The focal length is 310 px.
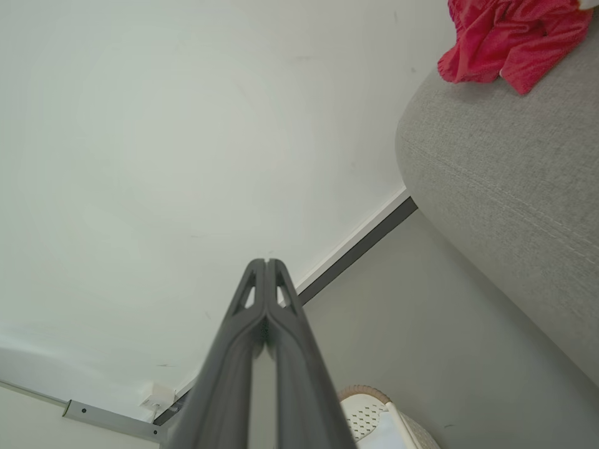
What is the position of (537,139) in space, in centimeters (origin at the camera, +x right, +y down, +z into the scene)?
(16.5, -5.9, 22.9)

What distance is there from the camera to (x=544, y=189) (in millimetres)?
216

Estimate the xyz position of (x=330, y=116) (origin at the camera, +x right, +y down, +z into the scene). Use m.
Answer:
(0.058, -0.215, 0.637)

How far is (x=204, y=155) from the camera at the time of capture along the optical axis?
0.63m

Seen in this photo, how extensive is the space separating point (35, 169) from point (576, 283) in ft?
2.68

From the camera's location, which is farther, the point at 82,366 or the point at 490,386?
the point at 82,366

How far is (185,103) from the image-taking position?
1.879 ft

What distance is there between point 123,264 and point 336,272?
555 mm

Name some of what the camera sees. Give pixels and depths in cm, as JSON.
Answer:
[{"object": "seat", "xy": [545, 186], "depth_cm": 21.6}, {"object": "red clothing", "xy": [507, 37], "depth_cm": 24.0}]

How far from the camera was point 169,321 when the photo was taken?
835 mm

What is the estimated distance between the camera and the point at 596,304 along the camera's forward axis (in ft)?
0.61

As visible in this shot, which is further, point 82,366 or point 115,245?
point 82,366

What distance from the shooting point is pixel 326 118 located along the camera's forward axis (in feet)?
2.09

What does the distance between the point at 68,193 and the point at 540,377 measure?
889mm

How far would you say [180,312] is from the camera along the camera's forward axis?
32.47 inches

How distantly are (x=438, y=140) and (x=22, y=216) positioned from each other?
0.81 meters

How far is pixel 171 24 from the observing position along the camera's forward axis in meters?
0.51
